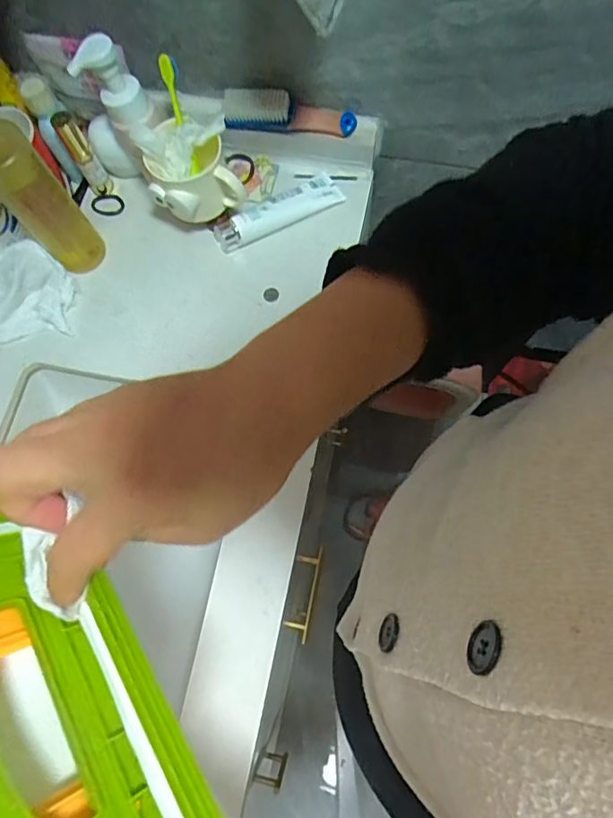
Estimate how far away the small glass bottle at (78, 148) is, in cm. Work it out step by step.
Edges: (57, 112), (107, 195)
Real span across the line of sight ≈ 12.1 cm
Span in the image = √((107 - 57)² + (195 - 112)²) = 97 px
Focal length ≈ 510 px
Distance from the camera = focal length × real span / span in the image = 510 × 12.1 / 97 = 63.6 cm
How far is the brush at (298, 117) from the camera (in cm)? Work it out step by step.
Edges: (223, 106), (356, 116)
Real span across the line of sight ≈ 16.5 cm
Span in the image = √((356 - 223)² + (116 - 106)²) = 133 px
Distance from the camera = focal length × real span / span in the image = 510 × 16.5 / 133 = 63.3 cm
